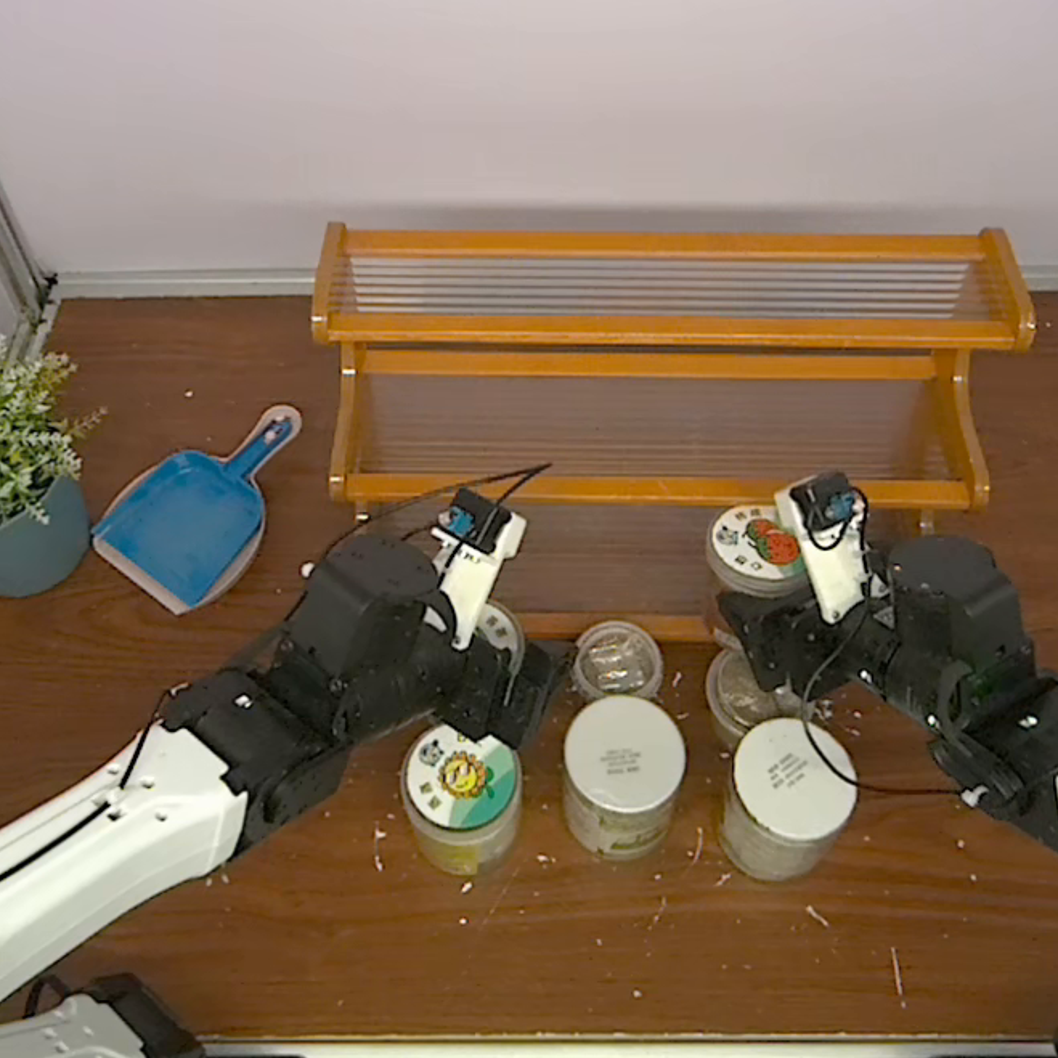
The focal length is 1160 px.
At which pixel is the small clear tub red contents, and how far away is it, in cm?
(612, 657), 89.4 cm
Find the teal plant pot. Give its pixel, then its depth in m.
(34, 554), 0.915 m
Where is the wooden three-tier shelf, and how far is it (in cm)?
(594, 378), 97.4 cm
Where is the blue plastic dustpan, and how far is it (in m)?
(185, 525), 1.048 m
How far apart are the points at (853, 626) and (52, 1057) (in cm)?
51.2
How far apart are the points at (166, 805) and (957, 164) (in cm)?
93.2
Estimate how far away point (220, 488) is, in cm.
106.3
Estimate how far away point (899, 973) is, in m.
0.807
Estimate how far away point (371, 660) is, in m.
0.634
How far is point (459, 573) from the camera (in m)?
0.721
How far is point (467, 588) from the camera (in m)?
0.728
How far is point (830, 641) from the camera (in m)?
0.759
